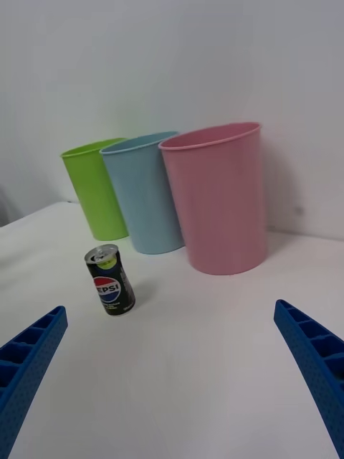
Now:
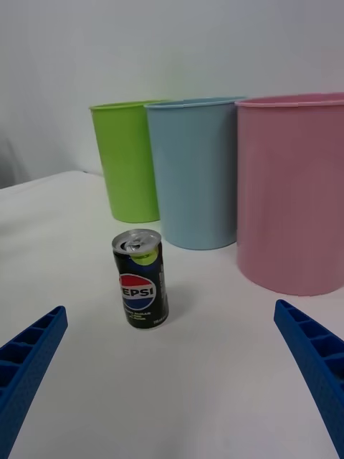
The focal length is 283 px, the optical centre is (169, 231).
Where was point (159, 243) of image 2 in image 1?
[117, 252]
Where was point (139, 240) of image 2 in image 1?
[102, 253]
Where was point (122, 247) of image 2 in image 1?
[92, 259]
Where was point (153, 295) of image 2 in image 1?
[118, 289]
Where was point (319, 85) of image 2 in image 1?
[226, 118]
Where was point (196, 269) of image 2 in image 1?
[157, 268]
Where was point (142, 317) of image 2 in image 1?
[115, 306]
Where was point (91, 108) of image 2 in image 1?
[61, 156]
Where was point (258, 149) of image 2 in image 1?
[176, 177]
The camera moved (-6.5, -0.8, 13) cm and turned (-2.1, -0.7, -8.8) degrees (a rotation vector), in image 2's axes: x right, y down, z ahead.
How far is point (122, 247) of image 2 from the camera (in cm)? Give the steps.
Match in image 1: (92, 259)
Lens distortion: small
Corrected for the turn = (92, 259) rotated by (2.1, 0.7, 8.8) degrees = (93, 237)
Disparity in x = 93 - 122 = -29 px
Pixels from centre = 93 - 169 = -76 px
Depth = (focal length × move right - pixels from centre × move ahead) / disparity = (283 × (-6.5) - (-76) × 13) / (-29) = (-1839.5 - (-988)) / (-29) = -851.5 / (-29) = 29.4 cm
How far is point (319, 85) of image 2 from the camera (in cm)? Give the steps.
Match in image 1: (226, 118)
Lens distortion: too large to triangulate
Estimated depth ≈ 39.4 cm
